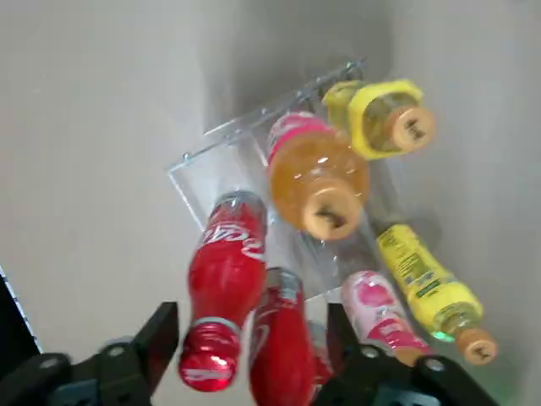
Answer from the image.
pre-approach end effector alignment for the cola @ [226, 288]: Left by 2 cm and up by 0 cm
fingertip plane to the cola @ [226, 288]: 3 cm
